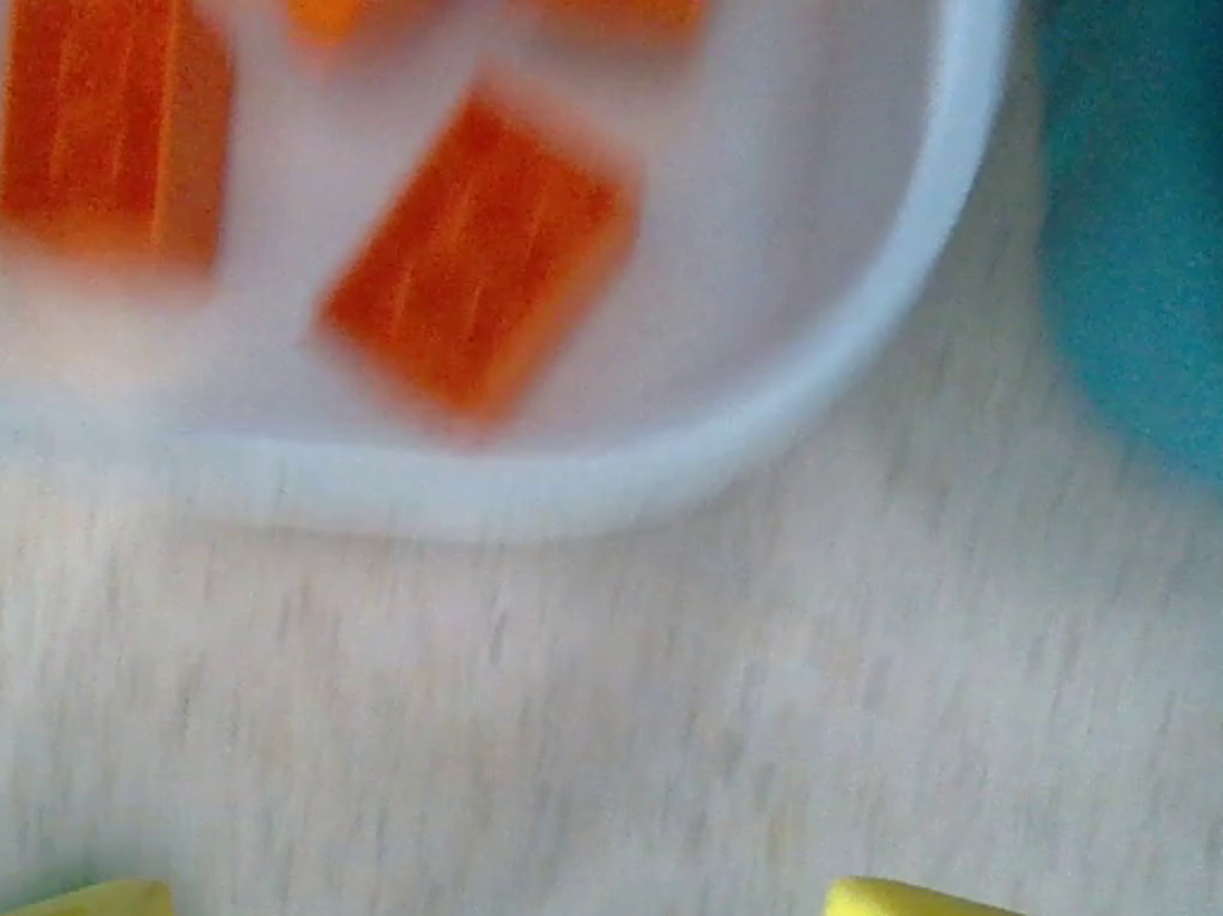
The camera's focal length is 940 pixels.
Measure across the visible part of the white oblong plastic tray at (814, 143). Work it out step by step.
Actual size: about 8.5 cm
Edges: (365, 70), (365, 531)
Size in the image = 531 - 70 = 461 px
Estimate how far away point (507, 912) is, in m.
0.166
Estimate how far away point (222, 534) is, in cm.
17.7
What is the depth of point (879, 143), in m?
0.100
